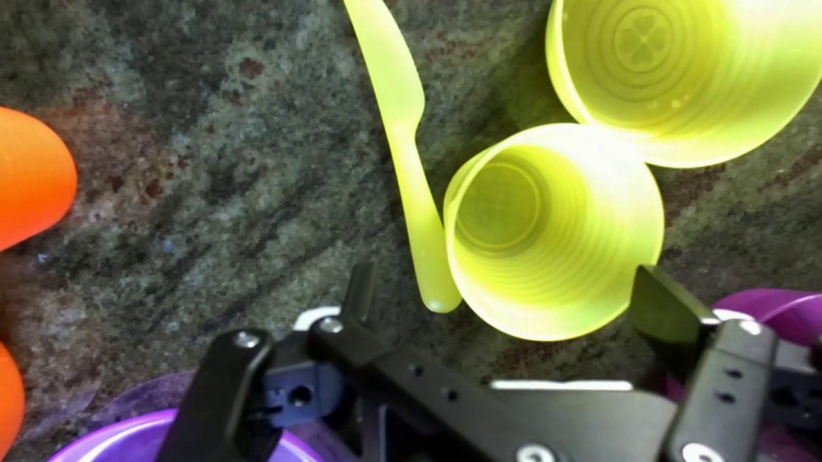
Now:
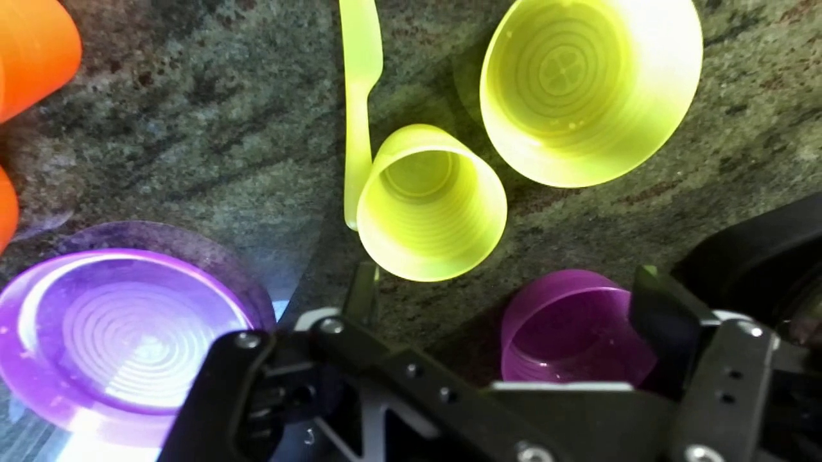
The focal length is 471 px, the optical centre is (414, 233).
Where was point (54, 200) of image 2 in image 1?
[66, 370]
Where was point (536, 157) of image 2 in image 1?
[649, 148]
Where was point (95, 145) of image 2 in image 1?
[106, 286]
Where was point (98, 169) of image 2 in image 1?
[113, 315]
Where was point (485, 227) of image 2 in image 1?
[625, 244]
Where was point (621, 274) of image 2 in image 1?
[805, 284]
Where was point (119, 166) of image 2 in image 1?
[137, 305]
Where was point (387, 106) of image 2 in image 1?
[441, 143]
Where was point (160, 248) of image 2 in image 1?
hidden
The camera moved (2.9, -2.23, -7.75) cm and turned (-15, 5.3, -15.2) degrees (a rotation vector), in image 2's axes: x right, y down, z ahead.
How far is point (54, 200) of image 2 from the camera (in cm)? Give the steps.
In image 1: (66, 370)
Lens distortion: small
Corrected for the turn = (66, 370) rotated by (15, -5.3, 15.2) degrees = (-9, 143)
Parallax in x = -9 - 54 = -63 px
Pixels from centre = -9 - 414 = -423 px
Depth = (focal length * move right - pixels from centre * move ahead) / parallax = (471 * 2.9 - (-423) * (-7.75)) / (-63) = (1365.9 - 3278.25) / (-63) = -1912.35 / (-63) = 30.4 cm
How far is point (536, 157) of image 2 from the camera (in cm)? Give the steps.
In image 1: (649, 148)
Lens distortion: small
Corrected for the turn = (649, 148) rotated by (15, -5.3, 15.2) degrees = (641, 83)
Parallax in x = 641 - 536 = 105 px
Pixels from centre = 641 - 414 = 227 px
Depth = (focal length * move right - pixels from centre * move ahead) / parallax = (471 * 2.9 - 227 * (-7.75)) / 105 = (1365.9 - (-1759.25)) / 105 = 3125.15 / 105 = 29.8 cm
